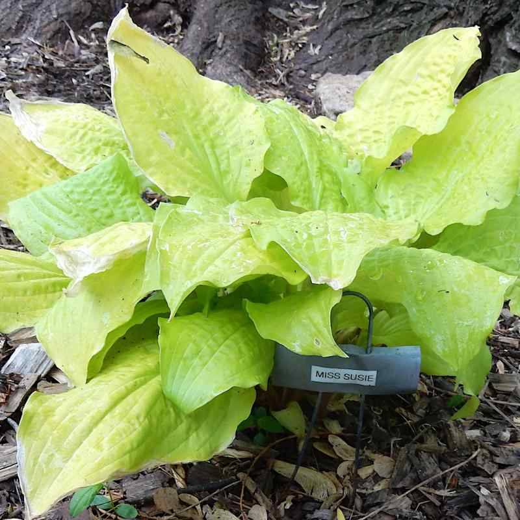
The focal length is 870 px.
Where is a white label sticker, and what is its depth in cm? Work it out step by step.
Pixel: (343, 376)
Opposite edges: (311, 373), (376, 378)
Span in pixels = √((376 − 311)² + (378 − 373)²) = 65 px
Real span ≈ 3.9 cm
Depth = focal length × real span / span in pixels = 870 × 3.9 / 65 = 52.2 cm
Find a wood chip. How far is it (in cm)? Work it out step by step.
Pixel: (307, 480)
Opposite edges: (274, 463), (334, 493)
Span in pixels = √((334 − 274)² + (493 − 463)²) = 67 px
Real span ≈ 4.6 cm
Depth = focal length × real span / span in pixels = 870 × 4.6 / 67 = 59.7 cm
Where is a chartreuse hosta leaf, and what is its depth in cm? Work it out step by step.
Pixel: (116, 425)
Opposite edges: (19, 456), (253, 390)
Span in pixels = √((253 − 19)² + (456 − 390)²) = 243 px
Real span ≈ 13.9 cm
Depth = focal length × real span / span in pixels = 870 × 13.9 / 243 = 49.8 cm
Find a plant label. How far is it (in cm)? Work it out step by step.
Pixel: (350, 370)
Opposite edges: (272, 371), (419, 370)
Span in pixels = √((419 − 272)² + (371 − 370)²) = 147 px
Real span ≈ 8.8 cm
Depth = focal length × real span / span in pixels = 870 × 8.8 / 147 = 52.1 cm
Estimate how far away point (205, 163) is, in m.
0.575
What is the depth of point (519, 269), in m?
0.556
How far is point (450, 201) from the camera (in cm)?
55.9
